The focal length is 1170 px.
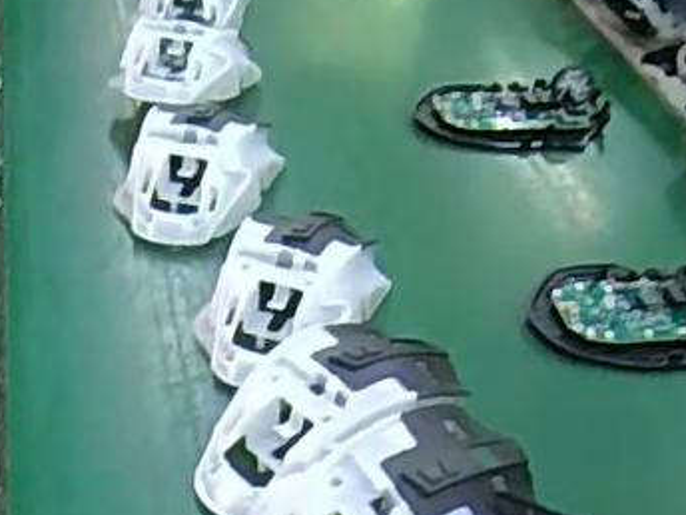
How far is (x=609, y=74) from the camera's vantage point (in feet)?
2.593

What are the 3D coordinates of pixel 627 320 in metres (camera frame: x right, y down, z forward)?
(0.129, 0.029, 0.522)

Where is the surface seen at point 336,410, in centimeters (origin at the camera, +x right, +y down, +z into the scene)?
(-0.3, 5.6, 43.2)

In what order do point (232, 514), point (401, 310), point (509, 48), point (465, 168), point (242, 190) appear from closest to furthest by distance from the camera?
point (232, 514) < point (401, 310) < point (242, 190) < point (465, 168) < point (509, 48)

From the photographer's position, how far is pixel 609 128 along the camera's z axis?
679 millimetres

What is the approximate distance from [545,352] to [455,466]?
13.4cm

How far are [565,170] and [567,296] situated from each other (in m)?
0.137

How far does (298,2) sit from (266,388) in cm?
59.3

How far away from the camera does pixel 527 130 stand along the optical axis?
67.3 cm

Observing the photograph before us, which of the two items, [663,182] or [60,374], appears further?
[663,182]

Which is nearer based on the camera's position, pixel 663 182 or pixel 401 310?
pixel 401 310

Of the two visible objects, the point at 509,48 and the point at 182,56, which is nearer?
the point at 182,56

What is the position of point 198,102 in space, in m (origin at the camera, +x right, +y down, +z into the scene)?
(-0.075, -0.080, 0.610)

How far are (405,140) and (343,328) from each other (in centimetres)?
21.5

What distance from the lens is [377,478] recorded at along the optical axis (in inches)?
15.17

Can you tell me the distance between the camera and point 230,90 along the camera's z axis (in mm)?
646

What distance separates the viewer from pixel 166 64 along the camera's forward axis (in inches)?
25.65

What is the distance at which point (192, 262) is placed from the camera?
1.813 ft

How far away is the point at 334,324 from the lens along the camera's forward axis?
481mm

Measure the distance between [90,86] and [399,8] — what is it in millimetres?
408

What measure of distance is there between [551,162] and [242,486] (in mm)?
308

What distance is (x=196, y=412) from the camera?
470 millimetres

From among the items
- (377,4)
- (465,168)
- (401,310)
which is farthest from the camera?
(377,4)
